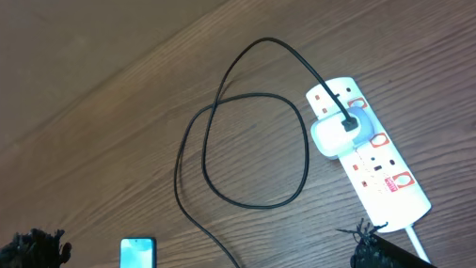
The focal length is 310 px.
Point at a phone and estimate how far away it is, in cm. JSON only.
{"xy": [137, 248], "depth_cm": 53.1}
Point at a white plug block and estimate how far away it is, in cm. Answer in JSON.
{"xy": [388, 189], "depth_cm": 36.0}
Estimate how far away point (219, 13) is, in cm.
58.6
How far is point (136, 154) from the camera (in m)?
0.596
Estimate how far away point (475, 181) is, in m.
0.345
